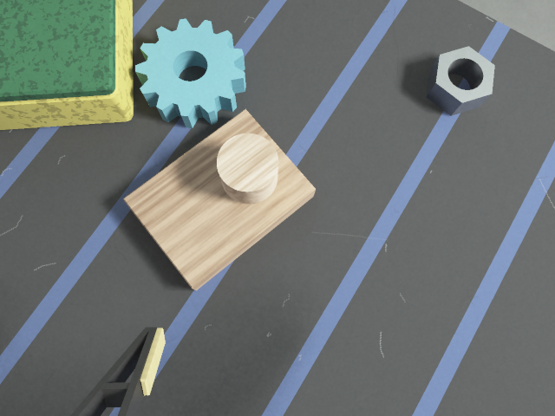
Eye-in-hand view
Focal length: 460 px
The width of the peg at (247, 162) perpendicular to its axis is 24 mm.
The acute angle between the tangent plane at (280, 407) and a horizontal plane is 0 degrees.
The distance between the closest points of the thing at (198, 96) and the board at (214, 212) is 8 mm.
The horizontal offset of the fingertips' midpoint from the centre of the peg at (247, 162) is 72 mm.
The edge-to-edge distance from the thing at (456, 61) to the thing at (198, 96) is 87 mm.
